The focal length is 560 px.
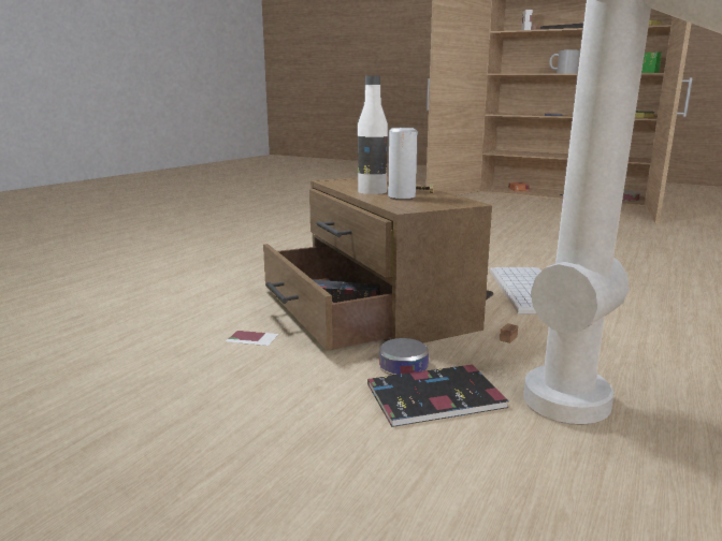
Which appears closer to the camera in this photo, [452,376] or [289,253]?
[452,376]

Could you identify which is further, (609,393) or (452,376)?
(452,376)

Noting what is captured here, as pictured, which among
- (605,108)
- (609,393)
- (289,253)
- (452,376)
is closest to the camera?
(605,108)

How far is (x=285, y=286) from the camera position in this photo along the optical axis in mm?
1183

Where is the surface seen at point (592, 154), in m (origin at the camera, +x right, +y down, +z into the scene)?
(0.295, -0.149, 0.707)

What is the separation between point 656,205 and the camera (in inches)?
80.53

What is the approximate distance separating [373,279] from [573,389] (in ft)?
1.851

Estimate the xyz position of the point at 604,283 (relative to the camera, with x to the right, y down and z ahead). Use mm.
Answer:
(328, 18, 747)

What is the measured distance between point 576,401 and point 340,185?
70.8 centimetres

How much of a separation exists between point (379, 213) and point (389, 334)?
0.742 feet

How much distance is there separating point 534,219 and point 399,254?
1.287 meters

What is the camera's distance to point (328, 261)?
1375mm

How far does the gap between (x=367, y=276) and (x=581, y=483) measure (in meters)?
0.713

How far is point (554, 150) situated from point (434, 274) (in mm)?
1943

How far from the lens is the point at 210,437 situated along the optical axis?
0.778 m

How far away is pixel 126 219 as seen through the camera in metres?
2.100

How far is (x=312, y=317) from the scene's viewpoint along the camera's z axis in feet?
3.442

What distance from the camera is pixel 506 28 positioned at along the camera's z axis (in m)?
2.661

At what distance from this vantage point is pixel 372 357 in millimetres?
1005

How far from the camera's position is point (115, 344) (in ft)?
3.507

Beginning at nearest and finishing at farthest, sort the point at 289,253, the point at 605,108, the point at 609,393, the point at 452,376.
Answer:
1. the point at 605,108
2. the point at 609,393
3. the point at 452,376
4. the point at 289,253

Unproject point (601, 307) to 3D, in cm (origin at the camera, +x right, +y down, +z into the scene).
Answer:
(32.0, 4.9, 73.8)
